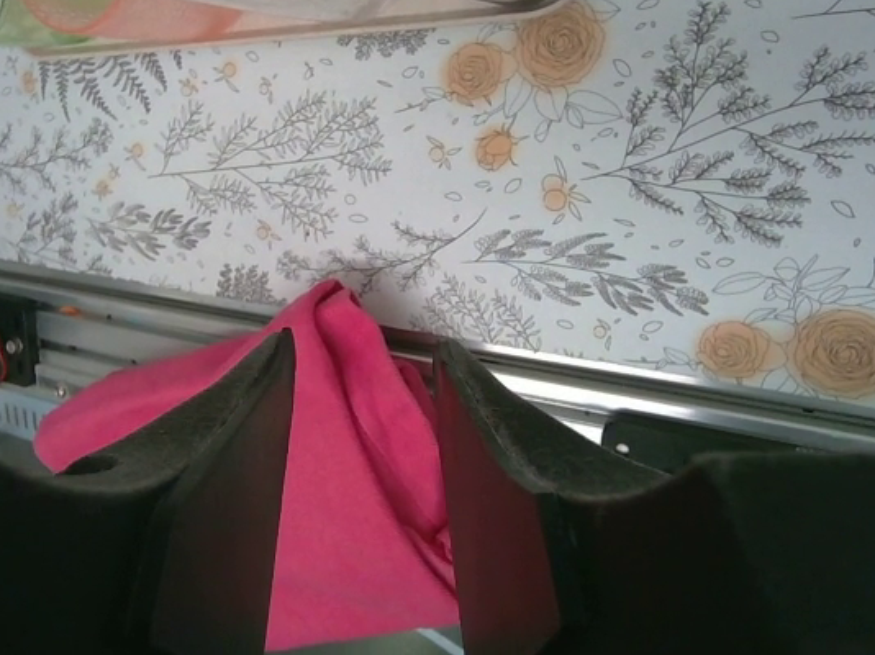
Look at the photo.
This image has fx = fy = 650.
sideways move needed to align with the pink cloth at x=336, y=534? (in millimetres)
Best guess: 16 mm to the left.
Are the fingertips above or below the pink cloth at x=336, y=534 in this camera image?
The fingertips appear above the pink cloth at x=336, y=534 in the camera image.
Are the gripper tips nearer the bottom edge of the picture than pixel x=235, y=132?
Yes.
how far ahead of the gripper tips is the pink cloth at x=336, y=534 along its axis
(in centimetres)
The pink cloth at x=336, y=534: 2.7 cm.
